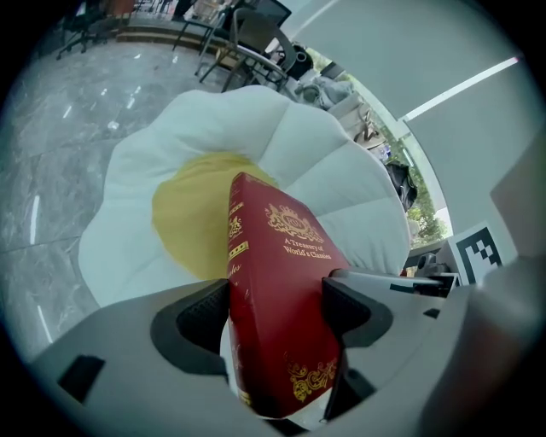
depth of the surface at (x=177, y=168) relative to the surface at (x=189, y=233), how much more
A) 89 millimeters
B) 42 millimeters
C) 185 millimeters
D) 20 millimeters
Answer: B
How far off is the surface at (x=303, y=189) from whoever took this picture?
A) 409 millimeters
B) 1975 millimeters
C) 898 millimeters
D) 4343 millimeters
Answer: A
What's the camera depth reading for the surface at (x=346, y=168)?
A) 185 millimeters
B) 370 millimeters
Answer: B
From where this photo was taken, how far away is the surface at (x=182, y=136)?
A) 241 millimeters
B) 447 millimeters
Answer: A
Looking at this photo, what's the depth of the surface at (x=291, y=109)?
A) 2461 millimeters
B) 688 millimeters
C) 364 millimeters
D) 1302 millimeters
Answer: C
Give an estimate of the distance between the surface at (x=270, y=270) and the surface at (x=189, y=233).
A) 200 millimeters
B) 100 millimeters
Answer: A
